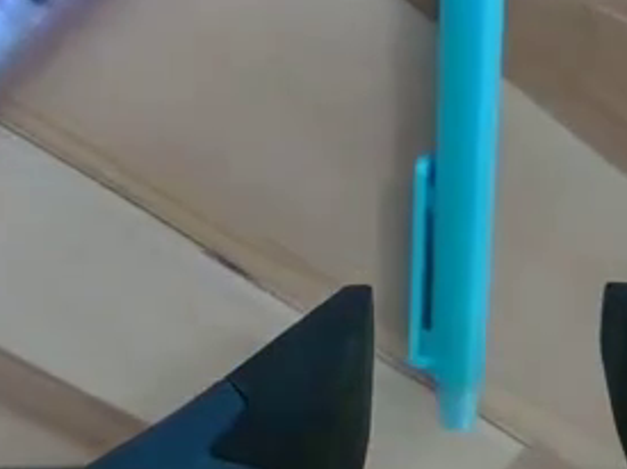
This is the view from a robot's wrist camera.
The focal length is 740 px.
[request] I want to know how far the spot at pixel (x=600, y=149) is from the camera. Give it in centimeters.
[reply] 11.7 cm
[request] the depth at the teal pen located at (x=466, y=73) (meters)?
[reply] 0.107 m
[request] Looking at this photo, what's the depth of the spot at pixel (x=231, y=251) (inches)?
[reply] 5.0 in
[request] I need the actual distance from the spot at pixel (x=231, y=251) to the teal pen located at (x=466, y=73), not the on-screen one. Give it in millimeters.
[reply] 49 mm
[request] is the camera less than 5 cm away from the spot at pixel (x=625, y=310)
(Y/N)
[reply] N
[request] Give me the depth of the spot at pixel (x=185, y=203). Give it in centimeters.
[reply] 12.4 cm
